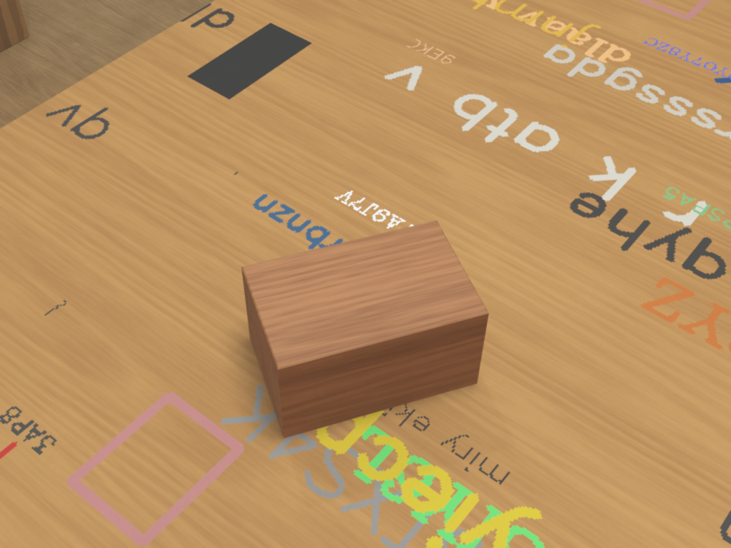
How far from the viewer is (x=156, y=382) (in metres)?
0.244

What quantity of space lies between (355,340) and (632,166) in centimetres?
12.9

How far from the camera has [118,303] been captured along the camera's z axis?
0.261 meters

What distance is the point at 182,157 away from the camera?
302 mm

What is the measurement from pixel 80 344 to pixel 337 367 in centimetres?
7.5

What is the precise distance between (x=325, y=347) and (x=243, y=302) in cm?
5.2

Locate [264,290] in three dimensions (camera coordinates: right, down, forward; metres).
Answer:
(-0.024, 0.004, 0.228)

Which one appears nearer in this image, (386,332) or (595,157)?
(386,332)

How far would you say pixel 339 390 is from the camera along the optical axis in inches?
8.91

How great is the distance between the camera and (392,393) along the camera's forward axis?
9.25 inches

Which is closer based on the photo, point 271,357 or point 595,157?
point 271,357

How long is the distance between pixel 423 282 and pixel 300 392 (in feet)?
0.128

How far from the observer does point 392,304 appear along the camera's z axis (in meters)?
0.225

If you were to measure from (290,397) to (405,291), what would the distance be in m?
0.036

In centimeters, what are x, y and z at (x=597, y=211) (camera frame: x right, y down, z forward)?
(6.9, -1.9, 28.8)

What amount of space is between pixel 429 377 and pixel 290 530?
4.9cm

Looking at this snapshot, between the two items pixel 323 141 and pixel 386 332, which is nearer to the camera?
pixel 386 332

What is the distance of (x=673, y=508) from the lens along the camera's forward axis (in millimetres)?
222

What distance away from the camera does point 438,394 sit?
242mm

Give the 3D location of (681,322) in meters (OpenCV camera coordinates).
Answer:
(0.084, 0.013, 0.260)

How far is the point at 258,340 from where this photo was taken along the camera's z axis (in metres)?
0.235
